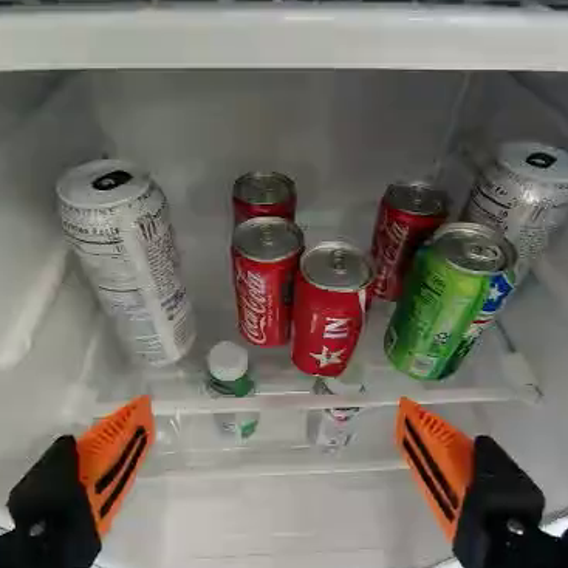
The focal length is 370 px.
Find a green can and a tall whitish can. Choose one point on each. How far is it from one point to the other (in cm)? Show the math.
Green can: pixel (434, 313), depth ≈ 25.8 cm
Tall whitish can: pixel (133, 273), depth ≈ 24.0 cm
Gap in the image plane ≈ 20.4 cm
Depth gap = 25.8 - 24.0 = 1.8 cm
Distance = √(gap in the image plane² + depth gap²) = √(20.4² + 1.8²) = 20.5 cm
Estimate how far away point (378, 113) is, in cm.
39.5
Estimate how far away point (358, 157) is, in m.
0.427
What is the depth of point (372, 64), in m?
0.129
